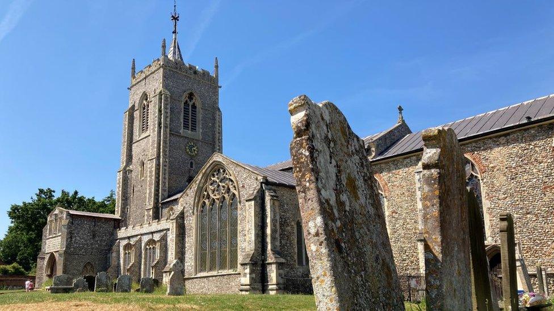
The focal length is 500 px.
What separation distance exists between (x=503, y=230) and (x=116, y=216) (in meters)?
37.0

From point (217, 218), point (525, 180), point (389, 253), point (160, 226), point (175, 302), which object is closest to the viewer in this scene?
point (389, 253)

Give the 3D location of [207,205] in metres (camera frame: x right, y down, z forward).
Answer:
(-3.52, 2.55, 25.38)

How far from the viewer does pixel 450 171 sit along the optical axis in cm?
618

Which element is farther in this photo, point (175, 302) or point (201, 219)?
point (201, 219)

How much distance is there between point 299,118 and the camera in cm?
441

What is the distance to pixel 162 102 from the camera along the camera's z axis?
4166 centimetres

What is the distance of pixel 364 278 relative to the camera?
438cm

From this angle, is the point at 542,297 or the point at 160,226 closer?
the point at 542,297

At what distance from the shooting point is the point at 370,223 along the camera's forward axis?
4973 millimetres

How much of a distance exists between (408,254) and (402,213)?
181 cm

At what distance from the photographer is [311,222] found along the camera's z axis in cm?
412

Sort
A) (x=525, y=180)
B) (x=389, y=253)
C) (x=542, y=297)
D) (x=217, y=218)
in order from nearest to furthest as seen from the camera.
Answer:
(x=389, y=253)
(x=542, y=297)
(x=525, y=180)
(x=217, y=218)

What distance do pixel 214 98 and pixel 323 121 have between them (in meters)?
41.9

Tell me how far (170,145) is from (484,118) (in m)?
25.7

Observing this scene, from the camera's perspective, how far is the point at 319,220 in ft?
13.4

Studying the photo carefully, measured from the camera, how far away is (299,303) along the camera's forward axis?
14.0 meters

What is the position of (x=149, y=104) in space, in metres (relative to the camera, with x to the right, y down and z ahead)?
(-11.07, -4.44, 43.59)

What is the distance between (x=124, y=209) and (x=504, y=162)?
103 ft

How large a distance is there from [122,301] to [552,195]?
15.4 metres

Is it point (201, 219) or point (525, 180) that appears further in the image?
point (201, 219)

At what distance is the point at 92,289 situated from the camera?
905 inches

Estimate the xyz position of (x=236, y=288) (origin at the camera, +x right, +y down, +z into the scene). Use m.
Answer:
(-1.78, 5.93, 22.30)
